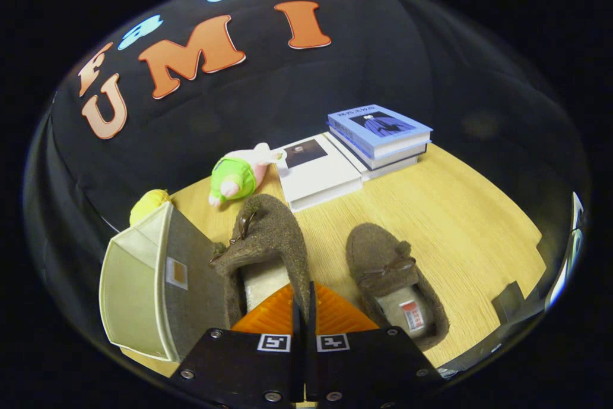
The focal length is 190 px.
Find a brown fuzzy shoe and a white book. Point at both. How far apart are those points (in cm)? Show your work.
Brown fuzzy shoe: pixel (401, 301), depth ≈ 16.0 cm
White book: pixel (319, 176), depth ≈ 39.4 cm
Difference across the image ≈ 19.3 cm
Depth difference = 39.4 - 16.0 = 23.4 cm
Total distance = √(difference across the image² + depth difference²) = √(19.3² + 23.4²) = 30.3 cm
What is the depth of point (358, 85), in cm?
59.8
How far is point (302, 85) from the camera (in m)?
0.570
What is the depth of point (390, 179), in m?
0.381
